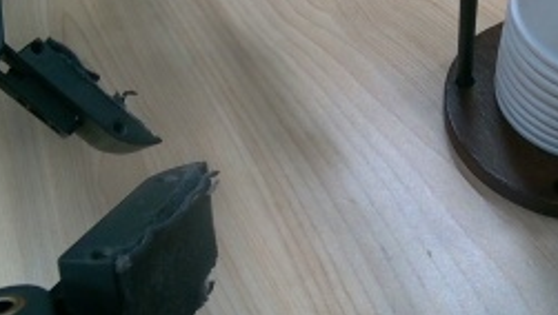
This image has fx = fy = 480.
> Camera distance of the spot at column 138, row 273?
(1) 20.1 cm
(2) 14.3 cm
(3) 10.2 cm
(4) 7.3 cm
4
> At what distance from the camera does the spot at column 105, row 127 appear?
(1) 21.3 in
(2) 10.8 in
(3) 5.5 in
3
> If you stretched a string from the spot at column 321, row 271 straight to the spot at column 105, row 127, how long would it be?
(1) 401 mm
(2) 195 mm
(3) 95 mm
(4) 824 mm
3
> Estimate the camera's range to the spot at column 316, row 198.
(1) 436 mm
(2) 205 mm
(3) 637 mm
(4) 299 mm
2
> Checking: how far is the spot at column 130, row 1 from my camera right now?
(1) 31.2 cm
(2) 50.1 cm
1
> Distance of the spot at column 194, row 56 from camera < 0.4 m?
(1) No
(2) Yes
2
